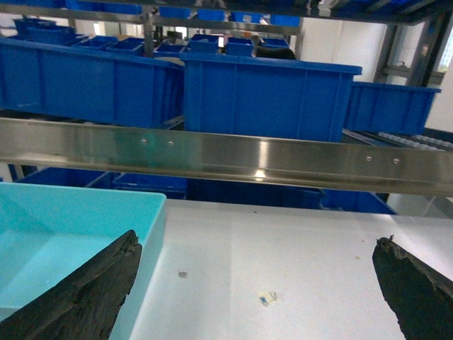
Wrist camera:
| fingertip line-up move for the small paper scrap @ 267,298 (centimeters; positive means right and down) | (4, 31) |
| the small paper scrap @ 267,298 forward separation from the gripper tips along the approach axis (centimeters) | 21 |
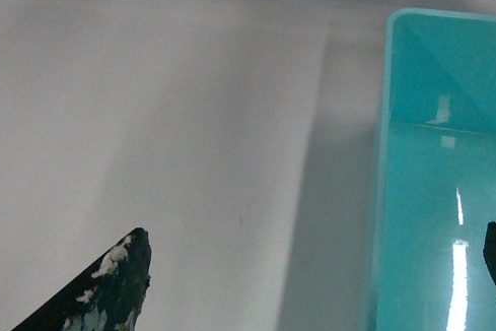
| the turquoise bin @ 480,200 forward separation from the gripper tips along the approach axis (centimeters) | 14 |
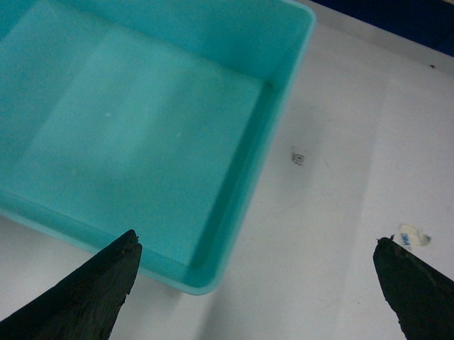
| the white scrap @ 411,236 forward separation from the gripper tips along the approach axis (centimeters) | 15 |
